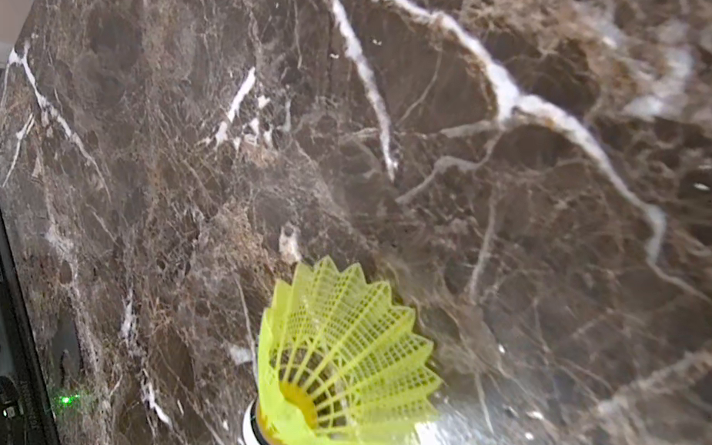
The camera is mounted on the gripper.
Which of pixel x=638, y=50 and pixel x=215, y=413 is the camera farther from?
Pixel x=215, y=413
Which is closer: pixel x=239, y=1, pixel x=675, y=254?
Pixel x=675, y=254
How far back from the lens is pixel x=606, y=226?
0.160 meters
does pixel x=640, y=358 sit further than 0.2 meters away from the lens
No
